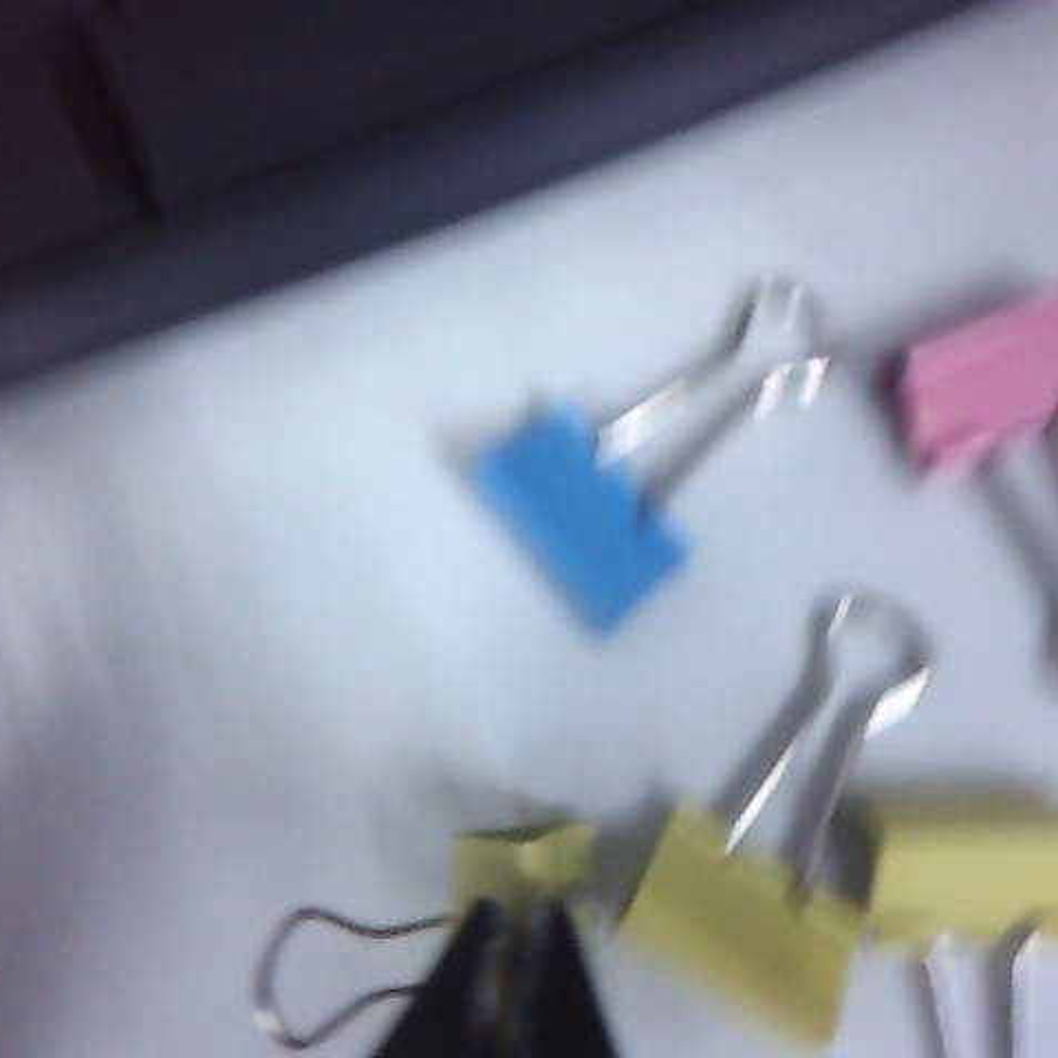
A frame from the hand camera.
If a tool sweeps the yellow clip at pixel (521, 869) rightward in the camera image, does the yellow clip at pixel (521, 869) get closer to the pink clip at pixel (990, 380)? -> yes
The arm sets a ruler down so it separates the pink clip at pixel (990, 380) from the yellow clip at pixel (521, 869). Which side of the ruler is the pink clip at pixel (990, 380) on in the image, left or right? -> right
